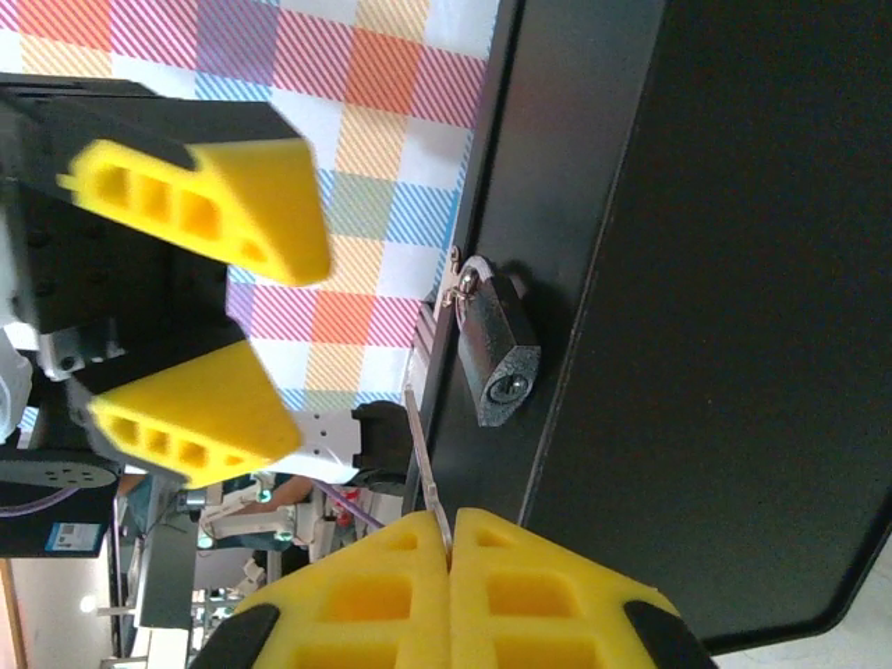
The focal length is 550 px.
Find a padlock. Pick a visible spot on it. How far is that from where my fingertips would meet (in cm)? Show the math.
Where the fingertips would meet: at (448, 542), depth: about 9.3 cm
Padlock: at (498, 353), depth: about 14.0 cm
Forward = object depth - fingertip depth = 14.0 - 9.3 = 4.7 cm
Right of the fingertips: about 1.4 cm
Down from the fingertips: about -3.1 cm
Total distance = sqrt(forward^2 + right^2 + down^2) = sqrt(4.7^2 + 1.4^2 + (-3.1)^2) = 5.8 cm
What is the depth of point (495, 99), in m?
0.18
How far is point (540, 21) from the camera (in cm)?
15.9
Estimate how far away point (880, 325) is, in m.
0.17
